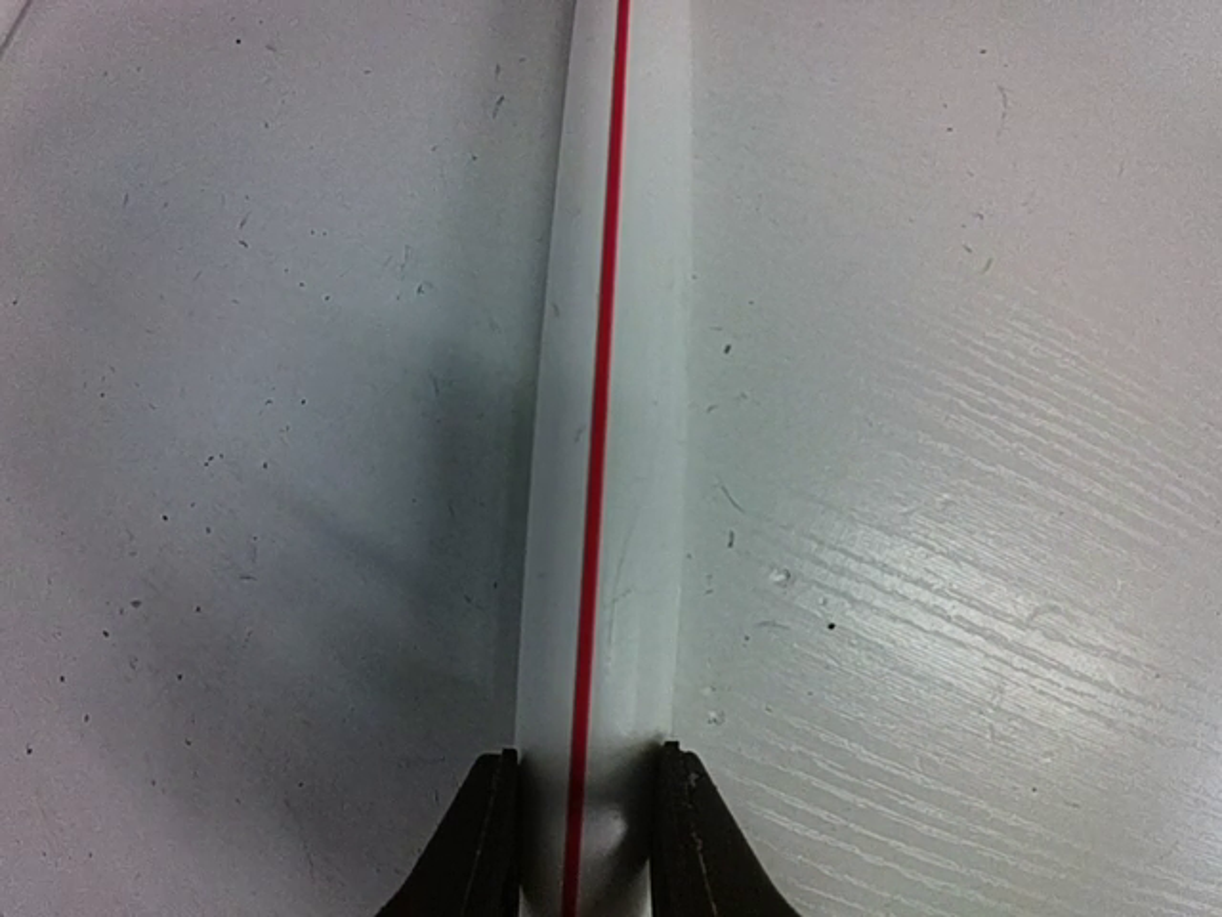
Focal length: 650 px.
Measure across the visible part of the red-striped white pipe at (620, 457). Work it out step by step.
Actual size: about 2.6 cm
Endpoints: (534, 452), (681, 462)
Size in pixels = sqrt((681 - 534)^2 + (462 - 452)^2) = 147 px
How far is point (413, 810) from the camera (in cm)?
11.4
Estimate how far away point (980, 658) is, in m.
0.10
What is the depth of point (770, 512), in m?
0.11
